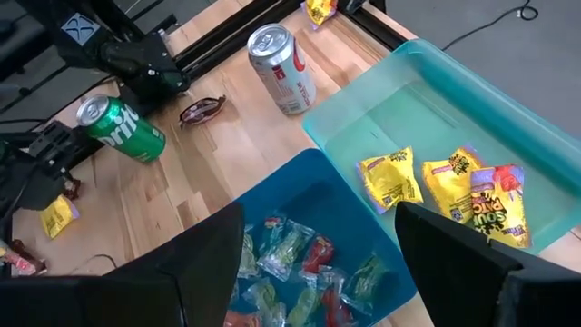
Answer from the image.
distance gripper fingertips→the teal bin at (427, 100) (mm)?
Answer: 348
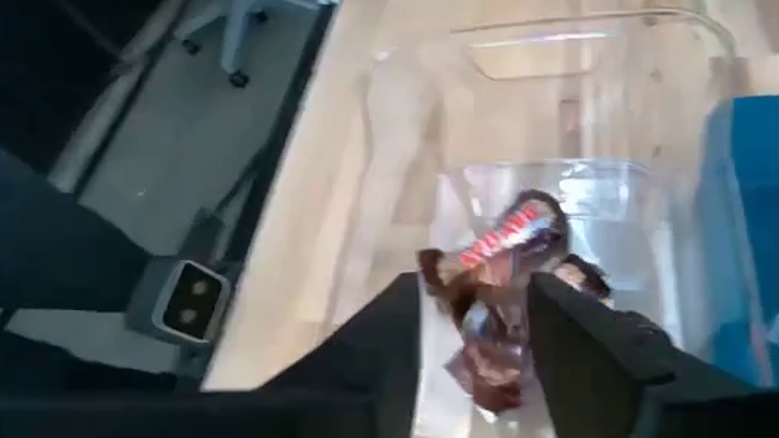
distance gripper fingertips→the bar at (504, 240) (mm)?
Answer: 158
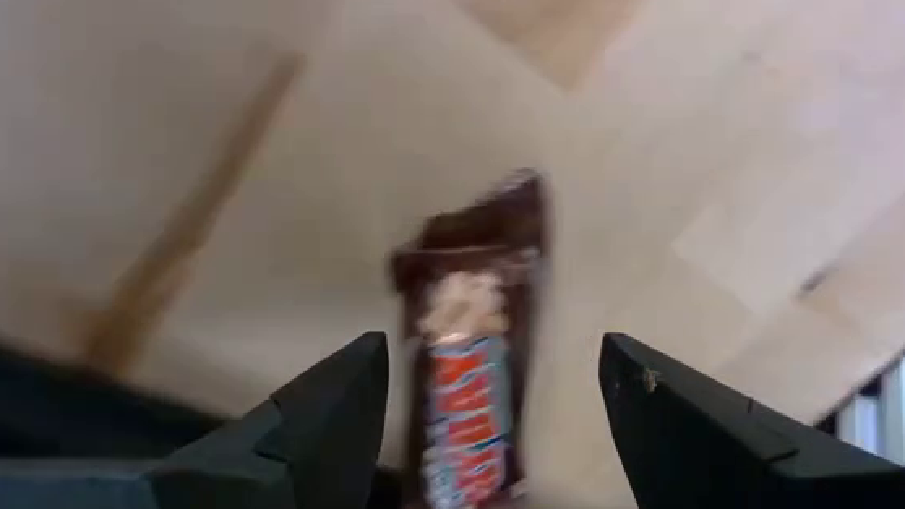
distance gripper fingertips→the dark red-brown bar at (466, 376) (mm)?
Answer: 10
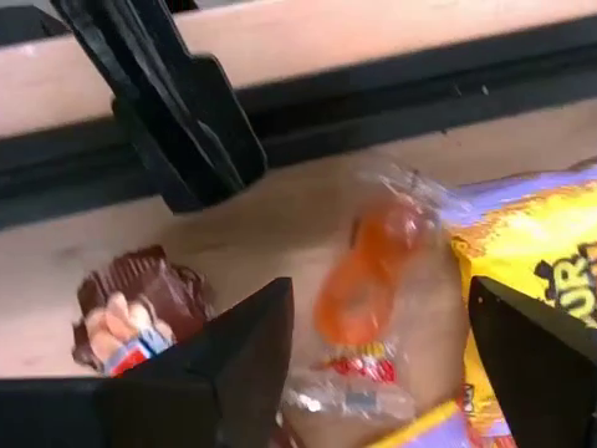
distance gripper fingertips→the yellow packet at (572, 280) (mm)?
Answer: 55
